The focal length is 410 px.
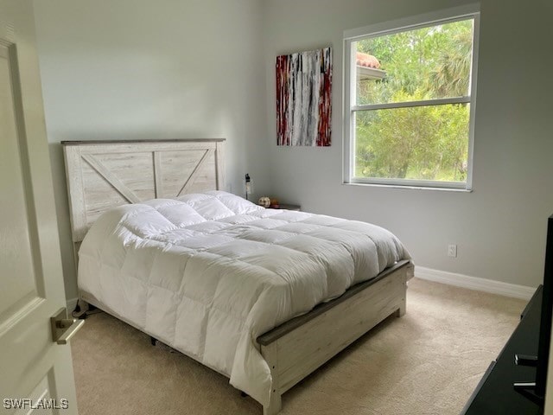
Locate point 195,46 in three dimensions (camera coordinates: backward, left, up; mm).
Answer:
(-4207, 824, 1643)

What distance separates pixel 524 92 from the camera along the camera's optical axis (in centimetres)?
332

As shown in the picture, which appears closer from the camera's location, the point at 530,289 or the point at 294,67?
the point at 530,289

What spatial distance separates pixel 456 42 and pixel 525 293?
225 cm

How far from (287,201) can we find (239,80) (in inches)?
59.4

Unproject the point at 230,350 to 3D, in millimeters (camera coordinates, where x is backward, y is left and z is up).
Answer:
(-2121, 238, -735)

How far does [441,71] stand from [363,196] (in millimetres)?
1404

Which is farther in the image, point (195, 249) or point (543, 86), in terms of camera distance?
point (543, 86)

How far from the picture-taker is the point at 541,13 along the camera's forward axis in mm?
3176

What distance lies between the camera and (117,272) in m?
2.90

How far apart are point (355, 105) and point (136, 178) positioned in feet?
7.70

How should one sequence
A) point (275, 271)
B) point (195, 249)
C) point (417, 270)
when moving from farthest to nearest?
point (417, 270)
point (195, 249)
point (275, 271)

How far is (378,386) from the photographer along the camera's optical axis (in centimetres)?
232

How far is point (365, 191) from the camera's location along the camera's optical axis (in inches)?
170

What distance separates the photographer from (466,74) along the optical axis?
3.65m

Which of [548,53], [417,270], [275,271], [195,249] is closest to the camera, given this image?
[275,271]

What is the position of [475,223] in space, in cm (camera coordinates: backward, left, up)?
(-367, -177, -14)

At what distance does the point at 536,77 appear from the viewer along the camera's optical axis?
128 inches

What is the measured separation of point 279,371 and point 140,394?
32.2 inches

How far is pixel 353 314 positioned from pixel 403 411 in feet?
2.10

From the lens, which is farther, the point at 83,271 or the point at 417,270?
the point at 417,270

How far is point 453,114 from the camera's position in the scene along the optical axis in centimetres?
375

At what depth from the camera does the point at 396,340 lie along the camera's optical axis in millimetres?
2824
